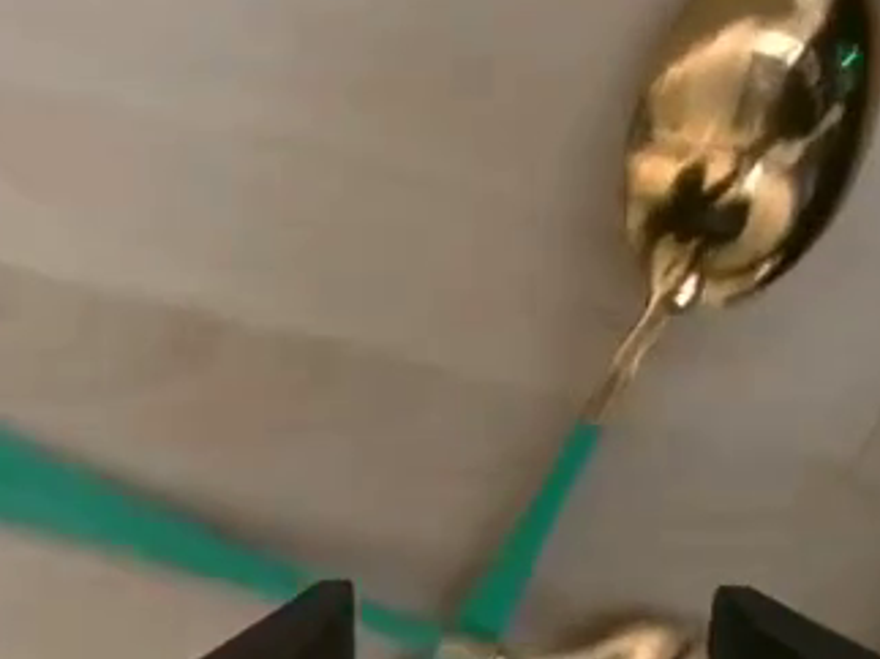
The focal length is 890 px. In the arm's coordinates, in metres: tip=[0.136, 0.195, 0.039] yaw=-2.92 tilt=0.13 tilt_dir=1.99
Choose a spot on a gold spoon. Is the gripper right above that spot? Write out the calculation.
Gold spoon: at (736, 118)
Spot straight below the gripper: (509, 439)
Gap right in the picture ≈ 0.030 m
Gap up in the picture ≈ 0.053 m
Picture right, in the arm's axes = (cos(yaw), sin(yaw)) = (cos(-2.92), sin(-2.92)) = (-0.976, -0.220)
Picture up, in the arm's axes = (-sin(yaw), cos(yaw)) = (0.220, -0.976)
Move = gap right × picture right + gap up × picture up = 0.030 × (-0.976, -0.220) + 0.053 × (0.220, -0.976) = (-0.018, -0.058) m
New position = tip + move = (0.136, 0.195) + (-0.018, -0.058) = (0.118, 0.137) m
Length of the move = √((-0.018)² + (-0.058)²) = 0.061 m
Lined up (within 0.02 m)? 0.061 ≥ 0.02, so no
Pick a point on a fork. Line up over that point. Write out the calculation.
Fork: at (167, 524)
Spot straight below the gripper: (509, 439)
Gap right in the picture ≈ -0.060 m
Gap up in the picture ≈ -0.016 m
Picture right, in the arm's axes = (cos(yaw), sin(yaw)) = (cos(-2.92), sin(-2.92)) = (-0.976, -0.220)
Picture up, in the arm's axes = (-sin(yaw), cos(yaw)) = (0.220, -0.976)
Move = gap right × picture right + gap up × picture up = -0.060 × (-0.976, -0.220) + (-0.016) × (0.220, -0.976) = (0.055, 0.029) m
New position = tip + move = (0.136, 0.195) + (0.055, 0.029) = (0.191, 0.224) m
Length of the move = √(0.055² + 0.029²) = 0.062 m
Lined up before the move (within 0.02 m)? 0.062 ≥ 0.02, so no
